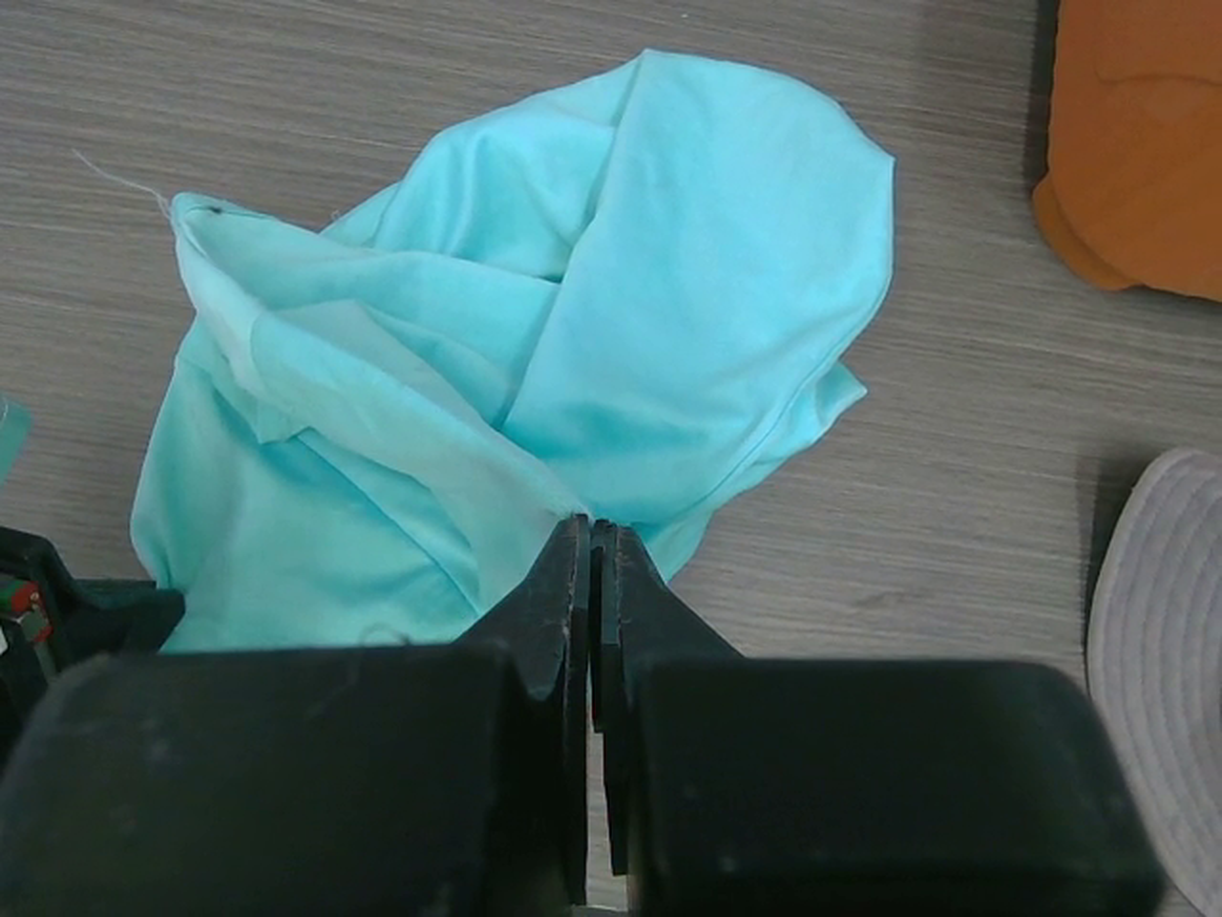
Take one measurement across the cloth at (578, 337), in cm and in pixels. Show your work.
True span ~ 32.8 cm
Opposite edges: (144, 470), (891, 243)
Span in the image = sqrt((891 - 144)**2 + (470 - 243)**2) = 781 px
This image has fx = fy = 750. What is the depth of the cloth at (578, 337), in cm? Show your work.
Depth = focal length * true span / span in the image = 750 * 32.8 / 781 = 31.5 cm
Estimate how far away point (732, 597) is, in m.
0.342
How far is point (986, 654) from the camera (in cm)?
34.7
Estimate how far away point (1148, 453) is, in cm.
37.0
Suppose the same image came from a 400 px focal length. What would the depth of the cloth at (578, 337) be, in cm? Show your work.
Depth = focal length * true span / span in the image = 400 * 32.8 / 781 = 16.8 cm
